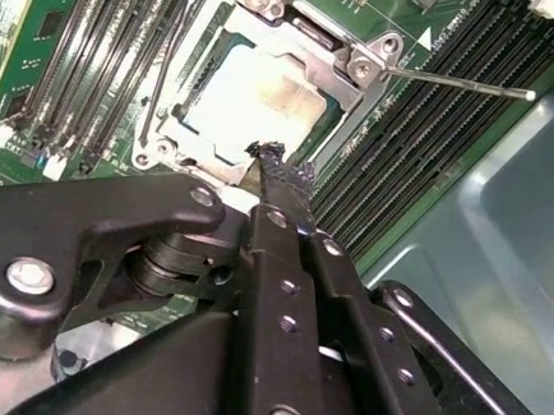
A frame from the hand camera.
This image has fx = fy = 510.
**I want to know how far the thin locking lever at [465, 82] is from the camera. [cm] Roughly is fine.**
19 cm

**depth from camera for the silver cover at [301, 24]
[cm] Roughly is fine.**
18 cm

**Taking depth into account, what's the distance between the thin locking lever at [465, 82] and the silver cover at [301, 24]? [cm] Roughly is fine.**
6 cm

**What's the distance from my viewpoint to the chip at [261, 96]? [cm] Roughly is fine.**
19 cm

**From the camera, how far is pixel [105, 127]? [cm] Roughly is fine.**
20 cm

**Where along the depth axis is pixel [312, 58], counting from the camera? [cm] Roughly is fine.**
19 cm

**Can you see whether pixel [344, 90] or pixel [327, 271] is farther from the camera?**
Pixel [344, 90]

